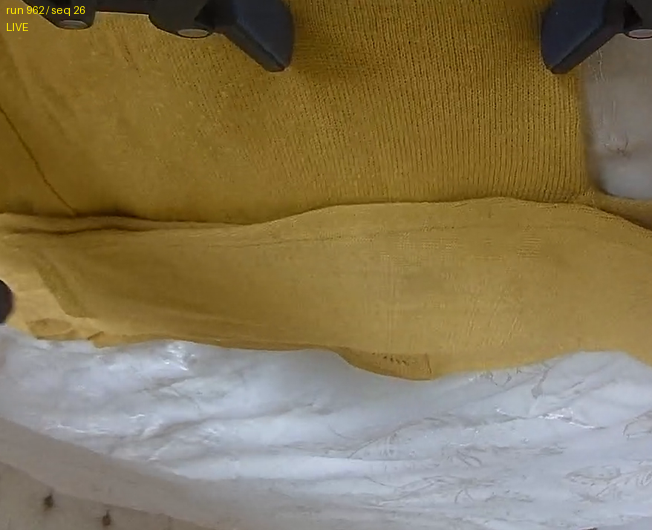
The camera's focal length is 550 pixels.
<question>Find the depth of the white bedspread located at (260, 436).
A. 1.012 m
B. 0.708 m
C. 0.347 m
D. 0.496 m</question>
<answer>D</answer>
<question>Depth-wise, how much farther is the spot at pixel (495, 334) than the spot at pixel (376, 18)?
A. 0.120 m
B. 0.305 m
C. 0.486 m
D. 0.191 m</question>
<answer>A</answer>
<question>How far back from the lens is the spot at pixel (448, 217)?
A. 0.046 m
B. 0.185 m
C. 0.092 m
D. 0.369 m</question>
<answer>B</answer>
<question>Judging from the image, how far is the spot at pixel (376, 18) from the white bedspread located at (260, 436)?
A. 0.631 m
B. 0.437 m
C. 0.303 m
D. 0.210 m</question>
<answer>B</answer>
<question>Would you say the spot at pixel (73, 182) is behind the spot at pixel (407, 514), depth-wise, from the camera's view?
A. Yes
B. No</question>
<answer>B</answer>
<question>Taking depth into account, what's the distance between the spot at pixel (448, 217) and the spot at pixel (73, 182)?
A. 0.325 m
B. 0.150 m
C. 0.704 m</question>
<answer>B</answer>
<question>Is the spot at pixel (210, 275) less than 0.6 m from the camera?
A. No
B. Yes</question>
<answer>B</answer>
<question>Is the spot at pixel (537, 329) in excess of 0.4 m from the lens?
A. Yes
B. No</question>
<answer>B</answer>
